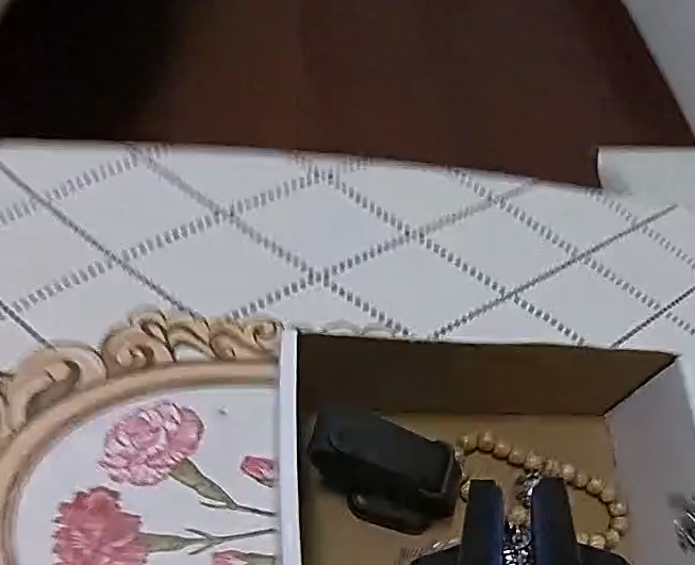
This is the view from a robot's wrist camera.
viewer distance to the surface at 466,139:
107.5 cm
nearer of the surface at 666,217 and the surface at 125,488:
The surface at 125,488
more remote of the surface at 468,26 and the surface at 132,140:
The surface at 468,26
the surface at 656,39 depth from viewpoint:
121.0 cm
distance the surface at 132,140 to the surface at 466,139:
54.7 cm
